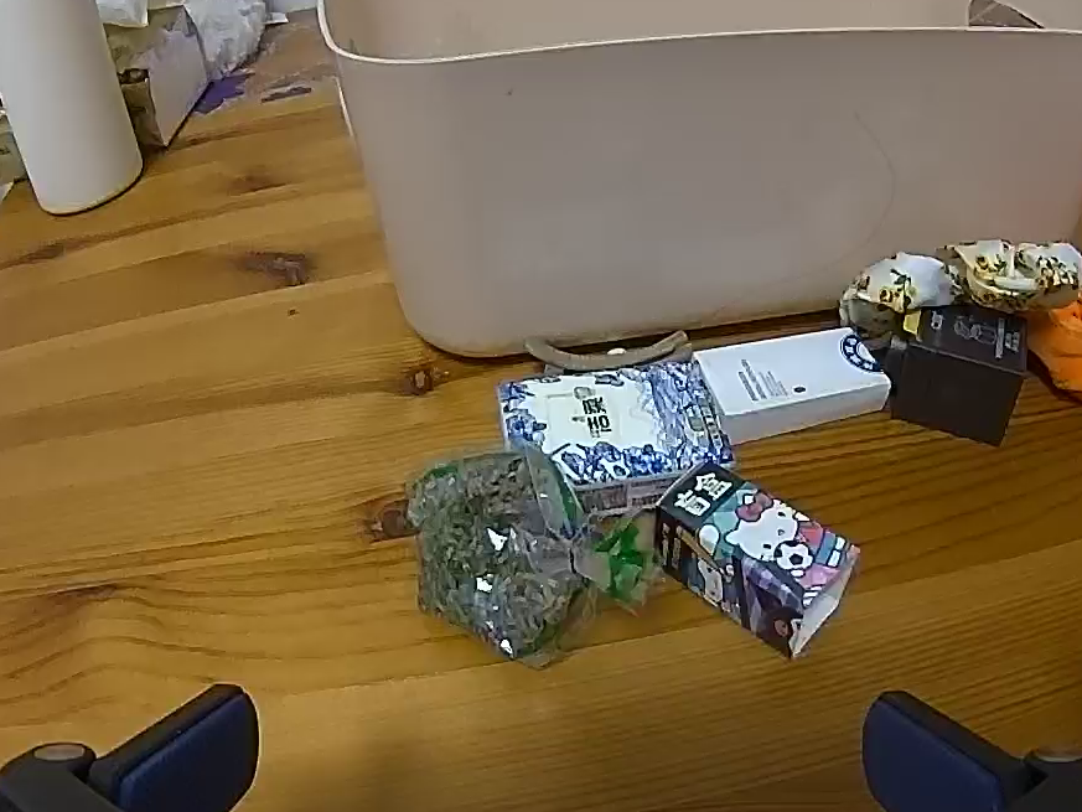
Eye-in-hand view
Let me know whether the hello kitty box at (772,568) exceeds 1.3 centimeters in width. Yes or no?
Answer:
yes
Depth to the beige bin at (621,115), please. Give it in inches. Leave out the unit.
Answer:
9.5
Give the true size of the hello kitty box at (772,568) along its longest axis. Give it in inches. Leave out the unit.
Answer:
2.0
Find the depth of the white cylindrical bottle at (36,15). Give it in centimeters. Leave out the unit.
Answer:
35.1
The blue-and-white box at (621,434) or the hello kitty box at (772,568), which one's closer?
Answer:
hello kitty box
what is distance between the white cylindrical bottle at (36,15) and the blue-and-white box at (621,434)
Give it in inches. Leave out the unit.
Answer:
13.9
